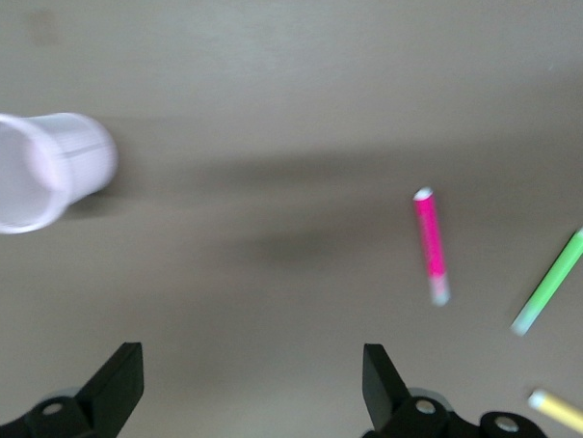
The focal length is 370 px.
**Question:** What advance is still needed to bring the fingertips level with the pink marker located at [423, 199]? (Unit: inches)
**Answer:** 8.6 in

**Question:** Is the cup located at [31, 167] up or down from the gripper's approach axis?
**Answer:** up

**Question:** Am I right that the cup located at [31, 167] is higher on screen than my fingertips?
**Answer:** yes

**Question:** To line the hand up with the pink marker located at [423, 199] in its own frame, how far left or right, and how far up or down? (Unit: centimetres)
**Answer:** right: 15.8 cm, up: 5.5 cm

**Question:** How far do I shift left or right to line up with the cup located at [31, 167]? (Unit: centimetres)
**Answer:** left: 21.4 cm

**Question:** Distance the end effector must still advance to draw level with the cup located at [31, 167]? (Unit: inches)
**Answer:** 7.1 in

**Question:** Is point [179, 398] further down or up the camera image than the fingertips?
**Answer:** down

